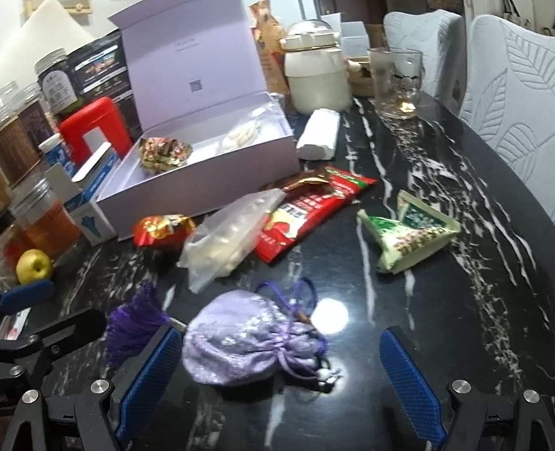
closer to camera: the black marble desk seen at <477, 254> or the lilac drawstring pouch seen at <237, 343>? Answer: the lilac drawstring pouch
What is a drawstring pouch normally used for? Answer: It is used to hold and carry small items, with the cord pulled tight to close it.
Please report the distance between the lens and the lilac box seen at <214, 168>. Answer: 259 millimeters
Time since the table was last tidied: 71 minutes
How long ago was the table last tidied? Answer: 71 minutes
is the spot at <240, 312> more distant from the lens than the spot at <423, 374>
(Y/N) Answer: Y
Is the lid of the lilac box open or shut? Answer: Open
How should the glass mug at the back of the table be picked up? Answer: Grip it gently but firmly around its sides and keep it upright, since glass can break.
